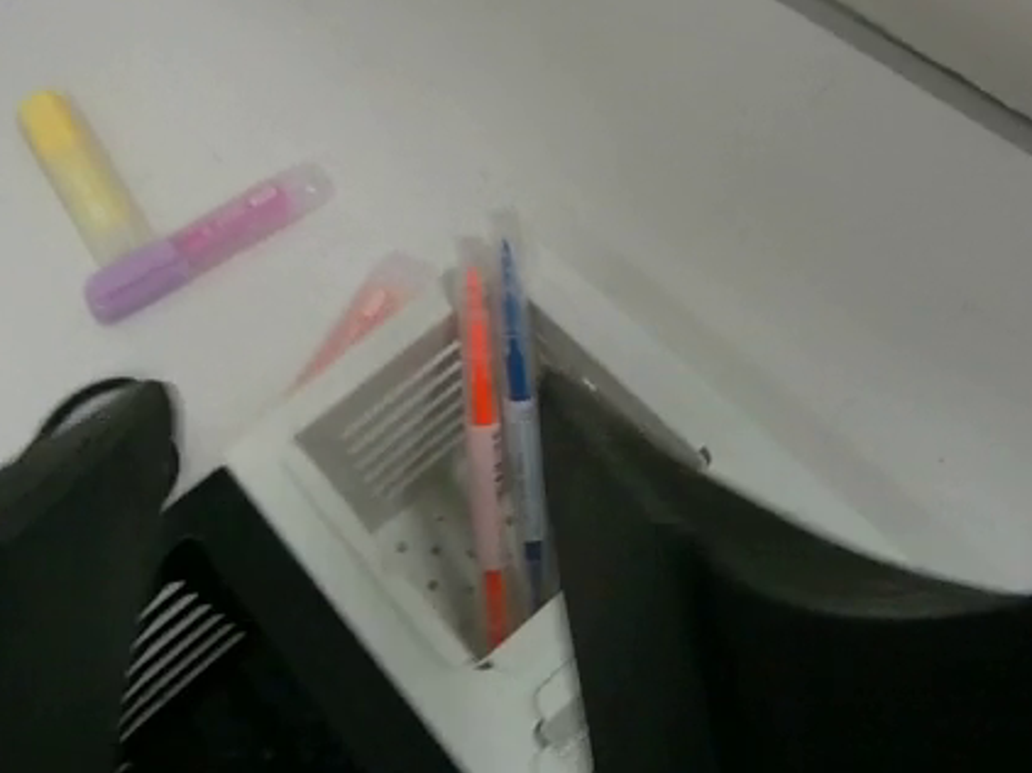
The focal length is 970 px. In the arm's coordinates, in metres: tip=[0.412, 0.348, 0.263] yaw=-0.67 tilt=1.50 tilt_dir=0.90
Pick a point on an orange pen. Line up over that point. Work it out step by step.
Orange pen: pixel (480, 441)
Going straight down, the gripper lands at: (414, 592)
Error right in the picture ≈ 0.018 m
Error up in the picture ≈ 0.048 m
Picture right, in the arm's axes = (cos(yaw), sin(yaw)) = (cos(-0.67), sin(-0.67)) = (0.784, -0.621)
Picture up, in the arm's axes = (-sin(yaw), cos(yaw)) = (0.621, 0.784)
Move = error right × picture right + error up × picture up = 0.018 × (0.784, -0.621) + 0.048 × (0.621, 0.784) = (0.044, 0.026) m
Goal = tip + move = (0.412, 0.348) + (0.044, 0.026) = (0.456, 0.374) m
Distance to move = √(0.044² + 0.026²) = 0.051 m
Lined up to begin with (within 0.02 m)? 0.051 ≥ 0.02, so no
